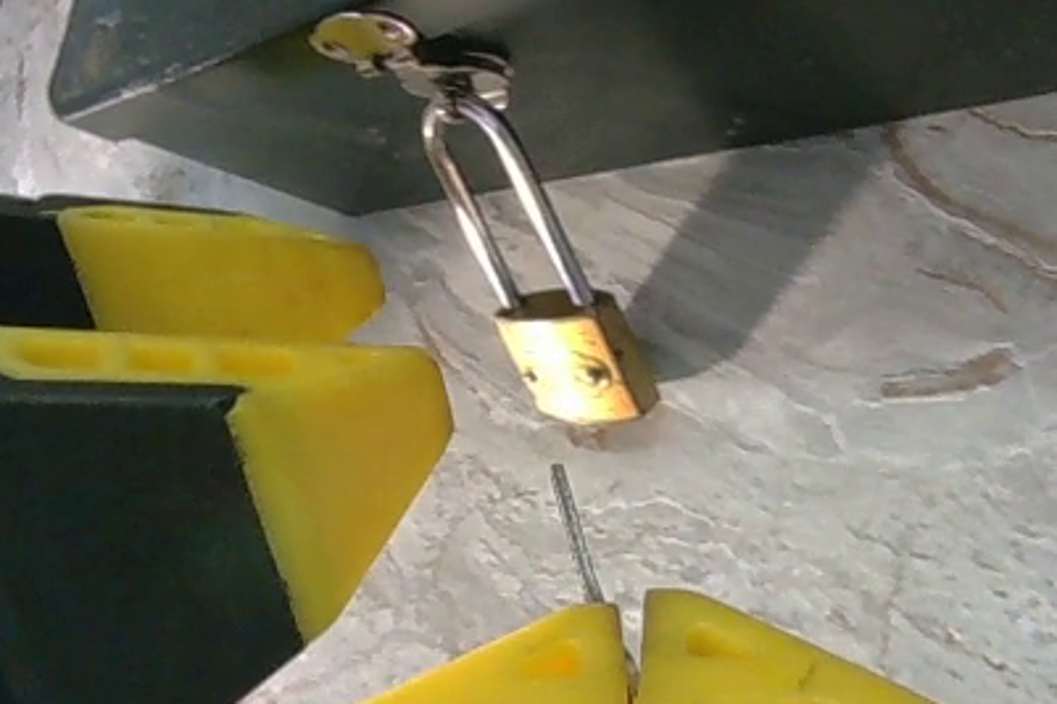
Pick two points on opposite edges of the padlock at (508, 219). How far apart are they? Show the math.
Actual size ≈ 7.3 cm
Opposite edges: (446, 94), (609, 420)
Size in the image = √((609 - 446)² + (420 - 94)²) = 364 px
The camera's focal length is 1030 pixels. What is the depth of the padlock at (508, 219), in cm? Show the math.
Distance from the camera = focal length × actual size / size in the image = 1030 × 7.3 / 364 = 20.7 cm
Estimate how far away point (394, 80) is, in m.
0.201
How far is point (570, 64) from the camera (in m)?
0.188
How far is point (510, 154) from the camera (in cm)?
19.2
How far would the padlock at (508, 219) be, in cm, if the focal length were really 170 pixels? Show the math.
Distance from the camera = focal length × actual size / size in the image = 170 × 7.3 / 364 = 3.4 cm
